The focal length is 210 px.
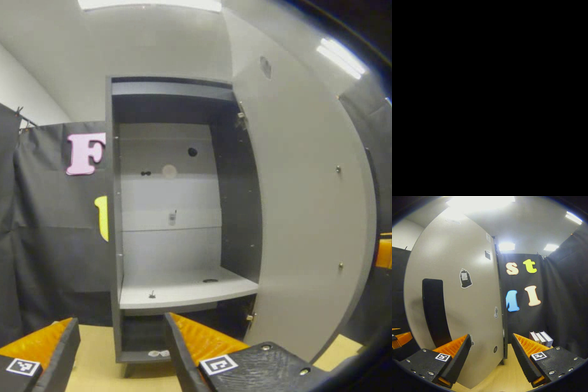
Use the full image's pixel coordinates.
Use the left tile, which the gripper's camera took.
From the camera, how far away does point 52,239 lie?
888 millimetres

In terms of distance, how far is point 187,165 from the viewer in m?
0.80

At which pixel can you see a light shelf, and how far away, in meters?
(185, 293), 0.516 meters

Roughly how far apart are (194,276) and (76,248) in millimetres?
694

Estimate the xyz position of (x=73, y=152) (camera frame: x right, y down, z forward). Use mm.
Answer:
(-789, -356, 1152)

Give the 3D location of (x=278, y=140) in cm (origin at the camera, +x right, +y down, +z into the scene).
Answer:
(22.9, -15.9, 48.7)

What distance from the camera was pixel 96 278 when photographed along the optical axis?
920mm

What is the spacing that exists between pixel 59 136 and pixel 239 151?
121.9 centimetres

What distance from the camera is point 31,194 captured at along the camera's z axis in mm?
928

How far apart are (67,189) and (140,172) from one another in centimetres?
63.8

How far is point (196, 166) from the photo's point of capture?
0.81 metres

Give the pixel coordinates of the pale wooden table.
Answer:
(115, 387)

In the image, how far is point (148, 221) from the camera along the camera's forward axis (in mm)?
724

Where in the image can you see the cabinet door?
[306,221]

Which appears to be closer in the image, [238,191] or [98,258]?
[238,191]

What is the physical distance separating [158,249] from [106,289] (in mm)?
520

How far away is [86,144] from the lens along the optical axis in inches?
46.88

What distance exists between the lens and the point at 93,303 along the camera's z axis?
88.0cm

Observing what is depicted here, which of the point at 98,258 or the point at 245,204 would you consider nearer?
the point at 245,204
